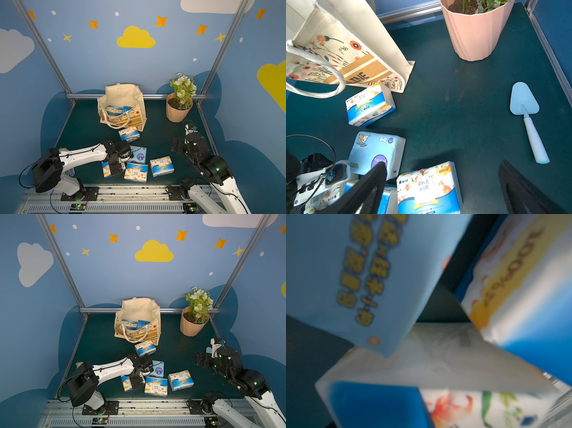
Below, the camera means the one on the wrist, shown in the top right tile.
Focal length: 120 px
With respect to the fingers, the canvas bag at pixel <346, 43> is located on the left.
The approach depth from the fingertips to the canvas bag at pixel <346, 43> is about 0.259 metres.
